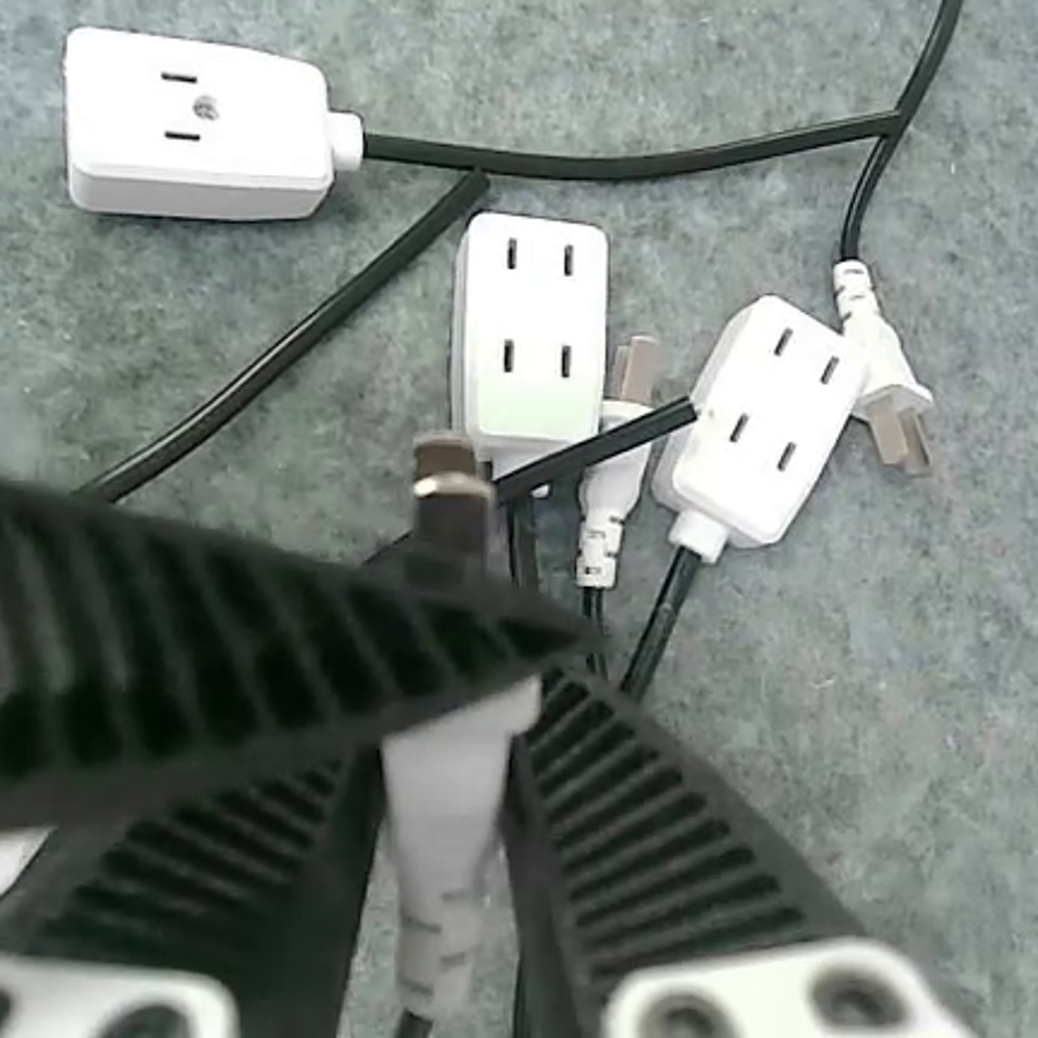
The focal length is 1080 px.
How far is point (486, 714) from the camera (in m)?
0.100
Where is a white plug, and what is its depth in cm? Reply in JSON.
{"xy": [181, 126], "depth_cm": 20.8}
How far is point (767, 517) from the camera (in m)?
0.229
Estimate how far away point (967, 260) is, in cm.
27.6
